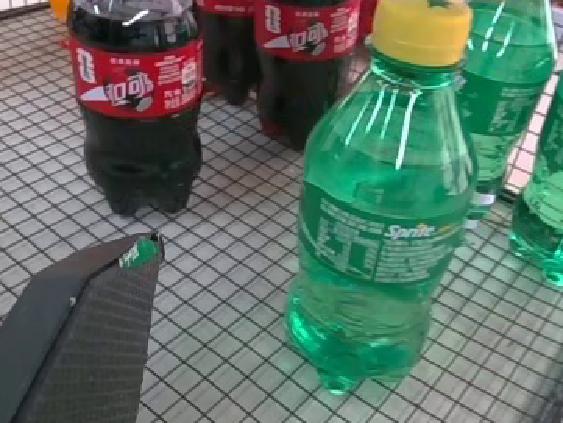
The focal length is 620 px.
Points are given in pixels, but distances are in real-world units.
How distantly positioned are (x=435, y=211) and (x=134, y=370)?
138 mm

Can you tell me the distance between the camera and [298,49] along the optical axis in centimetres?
35.2

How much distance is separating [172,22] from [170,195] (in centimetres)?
9.3

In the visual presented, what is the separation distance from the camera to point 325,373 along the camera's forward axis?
10.43 inches

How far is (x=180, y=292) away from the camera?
0.308m

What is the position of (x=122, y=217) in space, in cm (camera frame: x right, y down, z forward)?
(-8.8, 0.3, 34.8)

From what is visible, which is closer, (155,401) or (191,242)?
(155,401)

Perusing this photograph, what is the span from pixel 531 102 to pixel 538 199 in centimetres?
5.0

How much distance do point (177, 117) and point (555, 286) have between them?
0.224 meters

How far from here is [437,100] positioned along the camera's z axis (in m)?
0.197

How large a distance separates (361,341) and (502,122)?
13.7 cm

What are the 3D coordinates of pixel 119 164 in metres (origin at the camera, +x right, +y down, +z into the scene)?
(-0.081, -0.024, 0.315)

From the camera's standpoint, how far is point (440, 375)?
0.281m

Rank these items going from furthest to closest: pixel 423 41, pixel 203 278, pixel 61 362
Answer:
pixel 203 278 > pixel 423 41 > pixel 61 362

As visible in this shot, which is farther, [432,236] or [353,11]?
[353,11]

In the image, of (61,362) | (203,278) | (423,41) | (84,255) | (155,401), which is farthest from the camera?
(203,278)

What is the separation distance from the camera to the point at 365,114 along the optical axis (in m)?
0.202

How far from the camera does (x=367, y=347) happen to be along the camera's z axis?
24.8 cm

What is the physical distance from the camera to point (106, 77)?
11.30 inches

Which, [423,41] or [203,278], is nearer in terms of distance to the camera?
[423,41]

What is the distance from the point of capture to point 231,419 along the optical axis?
0.256 m

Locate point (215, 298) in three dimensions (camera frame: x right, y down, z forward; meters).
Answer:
(-0.032, 0.043, 0.307)

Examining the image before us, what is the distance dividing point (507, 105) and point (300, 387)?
0.548 ft
